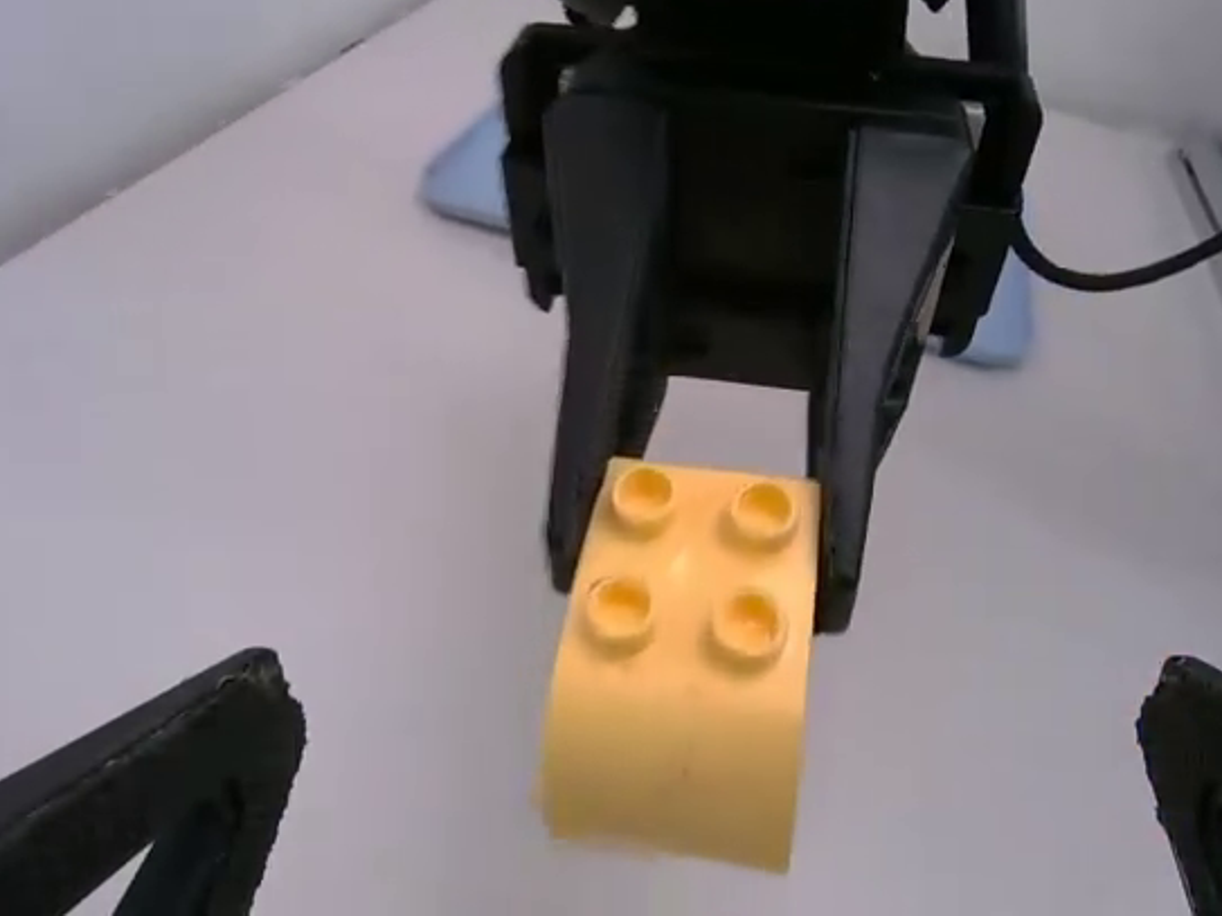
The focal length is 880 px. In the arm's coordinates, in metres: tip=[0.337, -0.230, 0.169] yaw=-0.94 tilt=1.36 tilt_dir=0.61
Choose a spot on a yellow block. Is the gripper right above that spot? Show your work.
Yellow block: pixel (683, 671)
Going straight down, the gripper lands at: (707, 748)
Gap right in the picture ≈ -0.003 m
Gap up in the picture ≈ 0.007 m
Picture right, in the arm's axes = (cos(yaw), sin(yaw)) = (cos(-0.94), sin(-0.94)) = (0.590, -0.808)
Picture up, in the arm's axes = (-sin(yaw), cos(yaw)) = (0.808, 0.590)
Move = gap right * picture right + gap up * picture up = -0.003 * (0.590, -0.808) + 0.007 * (0.808, 0.590) = (0.004, 0.007) m
New position = tip + move = (0.337, -0.230) + (0.004, 0.007) = (0.341, -0.223) m
Length of the move = sqrt(0.004^2 + 0.007^2) = 0.008 m
Lined up (within 0.02 m)? 0.008 < 0.02, so yes
